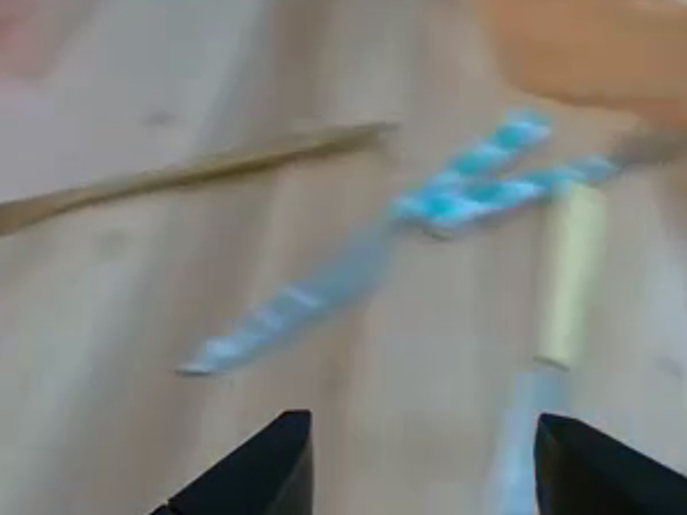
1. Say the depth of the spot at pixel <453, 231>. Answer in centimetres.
Around 31.5 centimetres
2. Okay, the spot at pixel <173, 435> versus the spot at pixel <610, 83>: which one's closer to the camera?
The spot at pixel <173, 435>
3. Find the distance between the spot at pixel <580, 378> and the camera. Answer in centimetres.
Around 27.3 centimetres
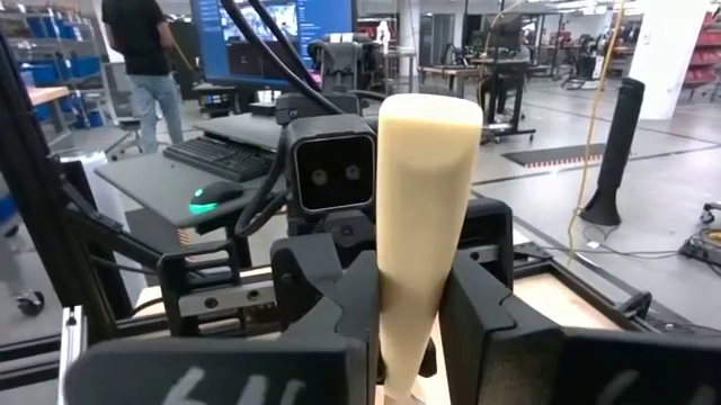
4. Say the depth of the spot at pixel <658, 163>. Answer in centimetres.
Around 382.6 centimetres
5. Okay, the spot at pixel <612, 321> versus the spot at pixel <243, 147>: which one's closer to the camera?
The spot at pixel <612, 321>
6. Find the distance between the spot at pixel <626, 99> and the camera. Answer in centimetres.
Around 235.6 centimetres
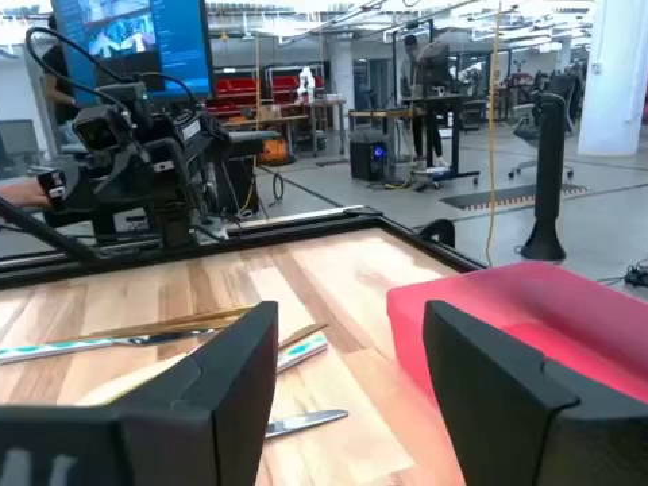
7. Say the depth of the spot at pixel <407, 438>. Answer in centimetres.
Around 32.9 centimetres
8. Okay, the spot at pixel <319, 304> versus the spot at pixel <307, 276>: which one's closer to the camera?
The spot at pixel <319, 304>
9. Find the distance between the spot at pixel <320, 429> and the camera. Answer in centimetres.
Around 34.1 centimetres
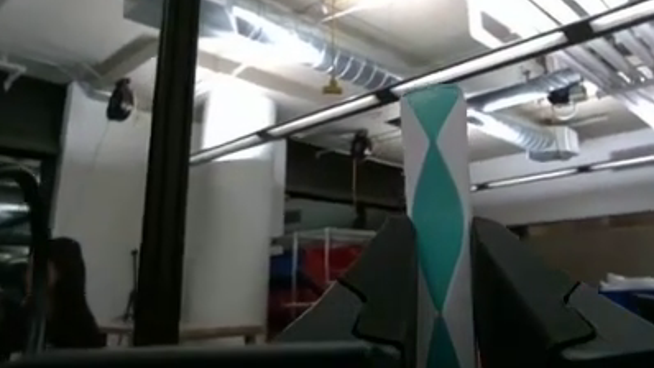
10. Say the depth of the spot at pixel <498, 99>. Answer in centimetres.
Around 386.6 centimetres
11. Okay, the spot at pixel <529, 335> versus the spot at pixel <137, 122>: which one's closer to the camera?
The spot at pixel <529, 335>
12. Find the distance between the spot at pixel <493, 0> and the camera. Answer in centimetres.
Around 254.1 centimetres
